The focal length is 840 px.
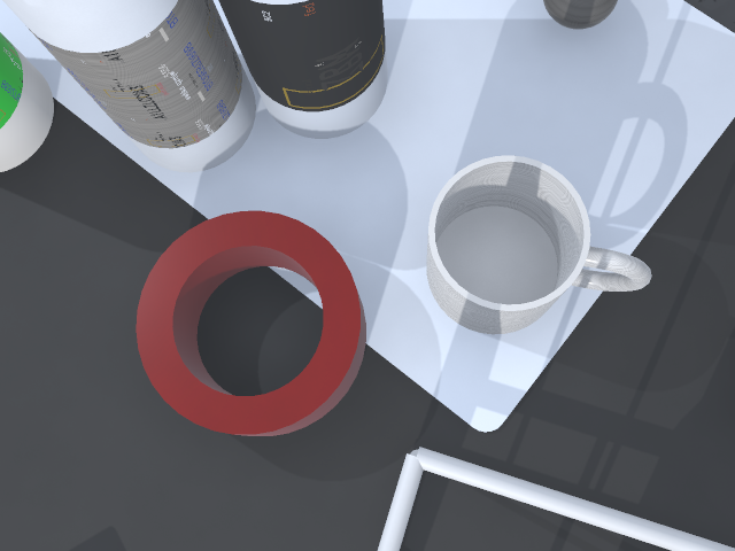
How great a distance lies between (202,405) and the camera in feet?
1.351

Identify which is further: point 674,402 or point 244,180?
point 244,180

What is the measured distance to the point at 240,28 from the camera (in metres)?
0.378

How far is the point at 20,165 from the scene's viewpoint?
1.632 ft

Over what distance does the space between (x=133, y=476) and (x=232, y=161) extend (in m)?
0.185

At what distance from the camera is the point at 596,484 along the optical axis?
1.450 ft

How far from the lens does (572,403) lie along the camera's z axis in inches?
17.76

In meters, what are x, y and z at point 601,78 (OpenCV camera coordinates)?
(0.135, -0.114, 0.486)

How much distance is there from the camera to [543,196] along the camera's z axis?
1.397ft

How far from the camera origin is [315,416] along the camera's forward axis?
42.9cm

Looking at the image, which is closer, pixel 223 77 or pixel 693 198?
pixel 223 77

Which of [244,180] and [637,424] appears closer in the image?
[637,424]

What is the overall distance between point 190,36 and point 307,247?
117 mm

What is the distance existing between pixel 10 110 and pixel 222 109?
119mm

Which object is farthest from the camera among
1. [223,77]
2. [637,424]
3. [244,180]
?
[244,180]

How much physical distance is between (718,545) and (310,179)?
12.32 inches

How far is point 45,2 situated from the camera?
1.001 feet

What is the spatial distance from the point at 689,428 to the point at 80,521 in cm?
32.9

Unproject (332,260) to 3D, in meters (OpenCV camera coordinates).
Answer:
(-0.018, -0.008, 0.423)

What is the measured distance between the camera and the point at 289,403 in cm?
41.0

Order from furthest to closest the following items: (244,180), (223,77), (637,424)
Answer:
(244,180), (637,424), (223,77)

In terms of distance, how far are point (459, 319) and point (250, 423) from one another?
12.2cm

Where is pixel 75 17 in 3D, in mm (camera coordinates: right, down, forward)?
(-109, -96, 314)
